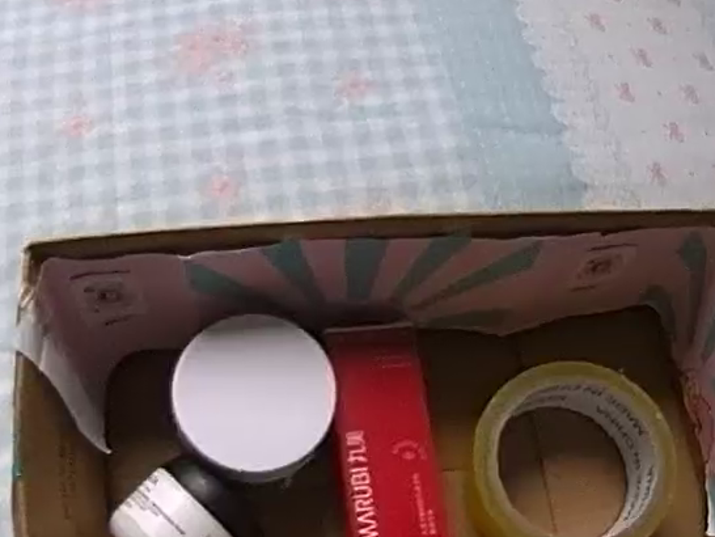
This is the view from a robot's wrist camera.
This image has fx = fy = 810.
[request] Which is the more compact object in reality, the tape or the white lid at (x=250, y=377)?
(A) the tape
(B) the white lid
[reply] B
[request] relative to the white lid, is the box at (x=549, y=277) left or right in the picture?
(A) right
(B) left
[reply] A
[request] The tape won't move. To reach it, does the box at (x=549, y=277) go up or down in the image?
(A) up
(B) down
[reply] B
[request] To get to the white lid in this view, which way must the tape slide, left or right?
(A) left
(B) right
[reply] A
